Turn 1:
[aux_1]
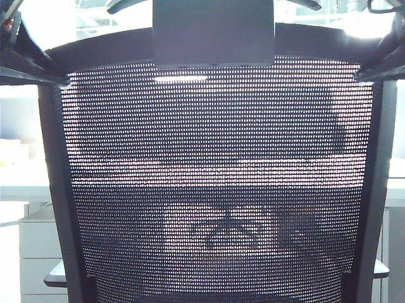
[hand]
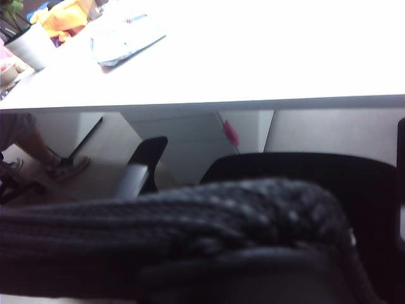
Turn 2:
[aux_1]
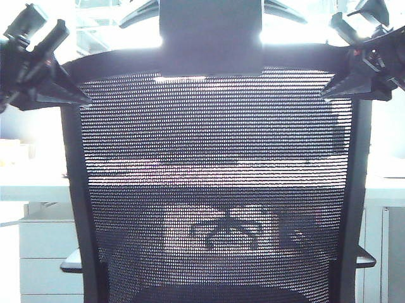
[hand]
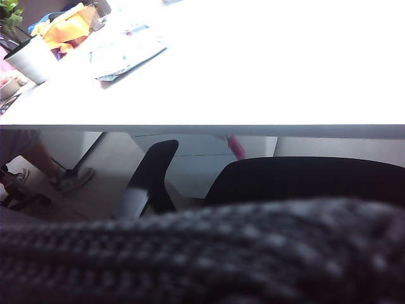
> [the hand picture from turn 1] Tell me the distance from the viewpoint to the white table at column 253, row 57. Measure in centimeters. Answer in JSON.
{"result_cm": 53.9}
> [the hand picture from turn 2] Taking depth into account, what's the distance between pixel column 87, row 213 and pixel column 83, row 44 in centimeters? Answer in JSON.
{"result_cm": 117.1}
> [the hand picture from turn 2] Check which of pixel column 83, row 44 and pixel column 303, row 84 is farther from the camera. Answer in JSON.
{"result": "pixel column 83, row 44"}
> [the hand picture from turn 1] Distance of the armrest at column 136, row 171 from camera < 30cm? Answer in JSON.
{"result": false}
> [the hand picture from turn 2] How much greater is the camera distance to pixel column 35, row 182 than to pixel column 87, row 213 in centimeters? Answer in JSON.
{"result_cm": 67.0}
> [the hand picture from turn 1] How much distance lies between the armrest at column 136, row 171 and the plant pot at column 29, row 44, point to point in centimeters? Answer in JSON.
{"result_cm": 84.0}
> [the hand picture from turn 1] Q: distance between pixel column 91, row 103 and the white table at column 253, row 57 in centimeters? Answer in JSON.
{"result_cm": 41.9}
